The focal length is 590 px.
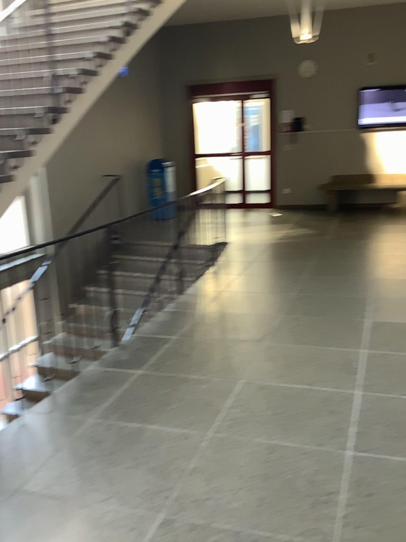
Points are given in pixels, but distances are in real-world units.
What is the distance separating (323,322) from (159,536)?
8.95ft

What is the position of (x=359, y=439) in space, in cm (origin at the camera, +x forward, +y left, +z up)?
(292, -77, -83)

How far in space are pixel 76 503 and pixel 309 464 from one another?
1.06m

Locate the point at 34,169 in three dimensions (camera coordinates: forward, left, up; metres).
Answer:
(4.70, 1.34, 0.81)

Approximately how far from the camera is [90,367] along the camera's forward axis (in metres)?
3.91

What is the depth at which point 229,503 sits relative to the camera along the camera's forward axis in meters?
2.46

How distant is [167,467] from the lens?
2.75 meters

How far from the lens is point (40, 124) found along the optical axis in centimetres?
472

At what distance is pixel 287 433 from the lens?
3.00 meters

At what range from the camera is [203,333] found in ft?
14.9

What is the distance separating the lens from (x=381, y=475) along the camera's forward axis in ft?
8.55

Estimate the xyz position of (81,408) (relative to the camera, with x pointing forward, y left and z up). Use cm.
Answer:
(337, 69, -79)

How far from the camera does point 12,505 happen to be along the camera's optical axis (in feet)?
8.19

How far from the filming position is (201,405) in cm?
335

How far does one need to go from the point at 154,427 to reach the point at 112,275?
5.94ft
